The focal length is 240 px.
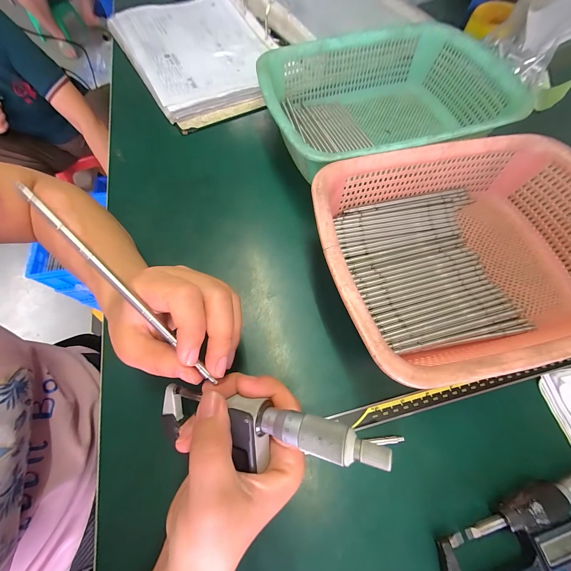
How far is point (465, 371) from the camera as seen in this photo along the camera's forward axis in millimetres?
169

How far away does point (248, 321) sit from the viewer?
256 millimetres

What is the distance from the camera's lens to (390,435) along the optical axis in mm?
215

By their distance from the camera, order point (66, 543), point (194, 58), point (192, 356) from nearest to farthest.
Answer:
point (192, 356), point (66, 543), point (194, 58)

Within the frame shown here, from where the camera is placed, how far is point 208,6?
0.47 meters

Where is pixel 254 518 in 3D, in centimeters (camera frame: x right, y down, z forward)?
(-1.7, 12.2, 12.8)

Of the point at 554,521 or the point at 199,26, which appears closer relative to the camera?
the point at 554,521

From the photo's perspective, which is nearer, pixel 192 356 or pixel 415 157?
pixel 192 356

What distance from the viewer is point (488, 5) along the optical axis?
0.45 metres

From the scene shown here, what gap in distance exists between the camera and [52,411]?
0.788 ft

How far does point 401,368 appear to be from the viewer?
17.0cm

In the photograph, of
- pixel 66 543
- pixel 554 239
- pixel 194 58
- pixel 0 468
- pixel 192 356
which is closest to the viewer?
pixel 192 356

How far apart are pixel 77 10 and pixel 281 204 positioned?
80.55 inches

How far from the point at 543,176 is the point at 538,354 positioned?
0.750 ft

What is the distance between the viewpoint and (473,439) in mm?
216

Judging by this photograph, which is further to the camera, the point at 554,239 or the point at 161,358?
the point at 554,239

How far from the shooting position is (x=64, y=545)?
0.796ft

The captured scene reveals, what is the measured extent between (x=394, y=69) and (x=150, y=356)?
510 millimetres

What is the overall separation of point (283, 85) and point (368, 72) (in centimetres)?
13.8

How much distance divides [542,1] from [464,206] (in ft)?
1.43

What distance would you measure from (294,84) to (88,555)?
0.64 metres

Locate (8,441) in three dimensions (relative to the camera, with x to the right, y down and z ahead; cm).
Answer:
(-20.8, 11.7, 18.3)

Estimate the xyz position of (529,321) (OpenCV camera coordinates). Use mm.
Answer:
(249, 37, 249)
